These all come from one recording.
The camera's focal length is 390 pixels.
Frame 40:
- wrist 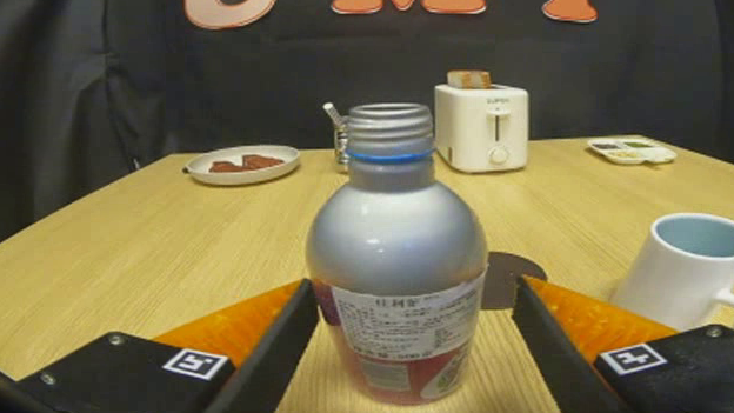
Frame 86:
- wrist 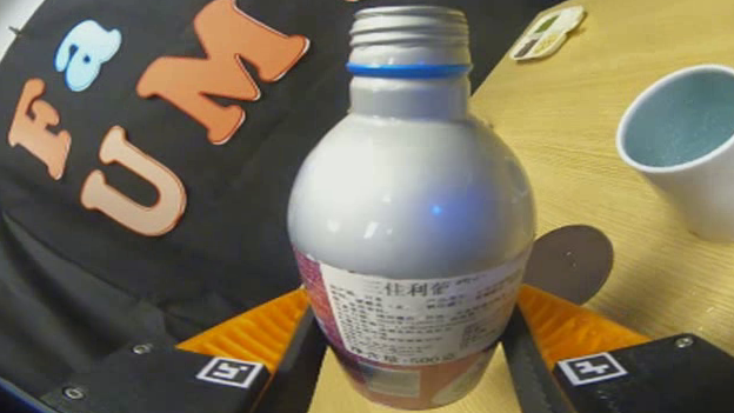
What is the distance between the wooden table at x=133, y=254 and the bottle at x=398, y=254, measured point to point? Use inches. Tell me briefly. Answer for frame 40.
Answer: Close to 12.1 inches.
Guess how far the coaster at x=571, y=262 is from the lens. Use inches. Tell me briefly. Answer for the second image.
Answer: 7.8 inches.
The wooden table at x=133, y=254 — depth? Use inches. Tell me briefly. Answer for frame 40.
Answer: 12.4 inches.
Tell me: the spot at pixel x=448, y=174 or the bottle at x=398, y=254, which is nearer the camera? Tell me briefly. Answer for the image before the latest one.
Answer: The bottle at x=398, y=254 is closest.
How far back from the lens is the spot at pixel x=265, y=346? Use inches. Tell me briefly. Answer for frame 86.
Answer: Looks like 4.0 inches.
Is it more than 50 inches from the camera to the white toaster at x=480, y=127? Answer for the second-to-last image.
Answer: no
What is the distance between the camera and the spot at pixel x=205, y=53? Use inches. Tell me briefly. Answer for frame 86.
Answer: Looks like 25.2 inches.
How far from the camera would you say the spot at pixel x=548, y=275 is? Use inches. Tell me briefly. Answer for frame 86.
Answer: 8.1 inches, roughly.
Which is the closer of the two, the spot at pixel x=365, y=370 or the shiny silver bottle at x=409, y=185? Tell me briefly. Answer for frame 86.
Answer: The shiny silver bottle at x=409, y=185, by the look of it.
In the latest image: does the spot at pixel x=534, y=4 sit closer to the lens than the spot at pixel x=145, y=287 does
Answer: yes
